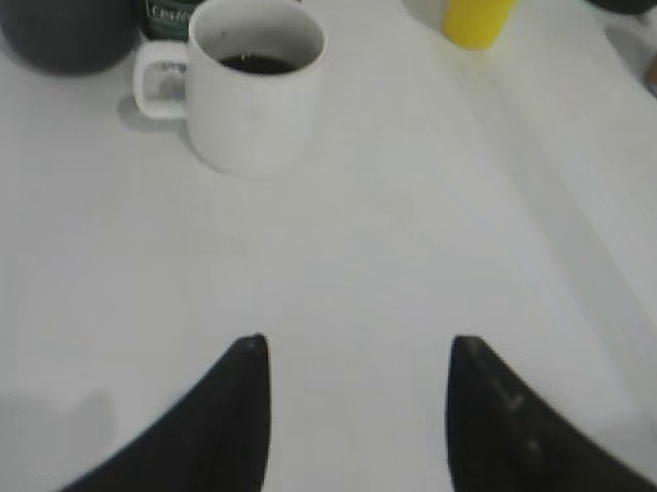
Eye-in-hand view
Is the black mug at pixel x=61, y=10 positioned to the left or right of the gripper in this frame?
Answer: left
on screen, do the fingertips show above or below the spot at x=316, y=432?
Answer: above
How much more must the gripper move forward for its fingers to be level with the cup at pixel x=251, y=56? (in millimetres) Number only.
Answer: 327
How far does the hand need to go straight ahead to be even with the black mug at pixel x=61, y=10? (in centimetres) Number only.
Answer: 31.0
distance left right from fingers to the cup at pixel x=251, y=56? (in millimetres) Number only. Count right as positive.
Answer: -66
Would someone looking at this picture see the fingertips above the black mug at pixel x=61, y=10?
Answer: no
